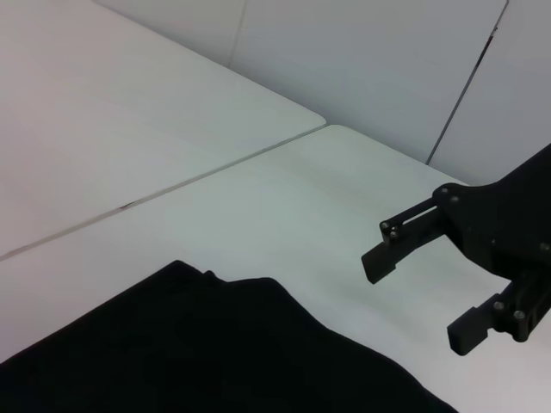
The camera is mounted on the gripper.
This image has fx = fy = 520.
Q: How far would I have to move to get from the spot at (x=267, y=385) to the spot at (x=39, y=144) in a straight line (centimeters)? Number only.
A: 32.5
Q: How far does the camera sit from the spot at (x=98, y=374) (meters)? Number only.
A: 0.298
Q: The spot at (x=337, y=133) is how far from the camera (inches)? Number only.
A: 31.1
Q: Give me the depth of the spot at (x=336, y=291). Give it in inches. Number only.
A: 17.6
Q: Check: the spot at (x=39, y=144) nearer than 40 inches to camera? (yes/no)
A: Yes
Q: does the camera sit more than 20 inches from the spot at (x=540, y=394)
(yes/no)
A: No
